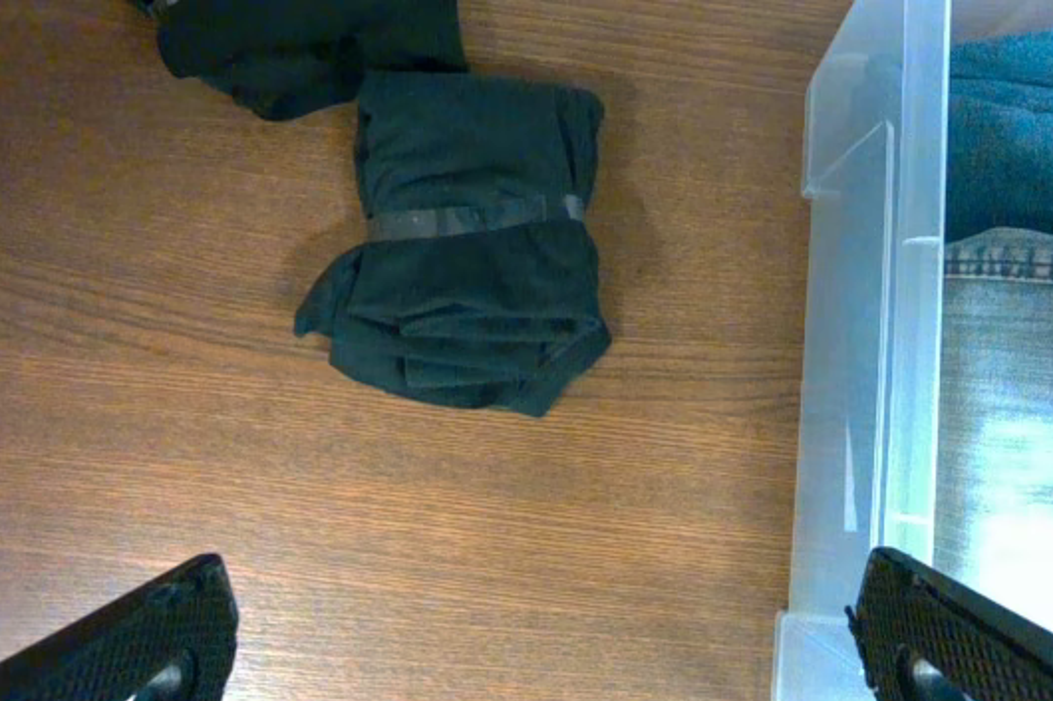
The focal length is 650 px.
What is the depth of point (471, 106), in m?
0.29
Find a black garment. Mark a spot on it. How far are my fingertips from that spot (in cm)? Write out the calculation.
Where the fingertips would meet: at (545, 587), depth ≈ 9.5 cm
Black garment: at (459, 318), depth ≈ 28.4 cm
Forward = object depth − fingertip depth = 28.4 − 9.5 = 18.9 cm
Right of the fingertips ≈ -4.0 cm
Down from the fingertips ≈ -5.2 cm
Total distance = √(forward² + right² + down²) = √(18.9² + (-4.0)² + (-5.2)²) = 20.0 cm
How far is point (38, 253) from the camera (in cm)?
32.8
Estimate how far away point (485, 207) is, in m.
0.29
